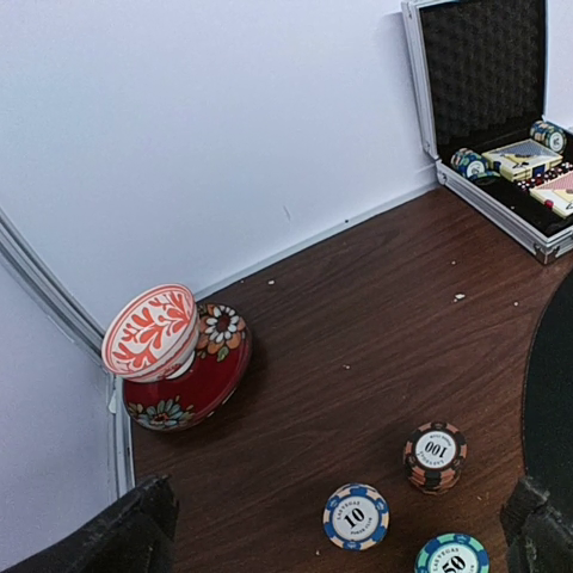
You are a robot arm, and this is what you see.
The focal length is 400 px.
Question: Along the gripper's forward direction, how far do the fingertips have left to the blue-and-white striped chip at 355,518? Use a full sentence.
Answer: In the pointing direction, the distance still to close between the jaws and the blue-and-white striped chip at 355,518 is 8.0 cm.

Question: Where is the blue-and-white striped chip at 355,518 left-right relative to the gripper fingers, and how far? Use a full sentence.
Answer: With respect to the gripper tips, the lateral displacement of the blue-and-white striped chip at 355,518 is 1.0 cm to the right.

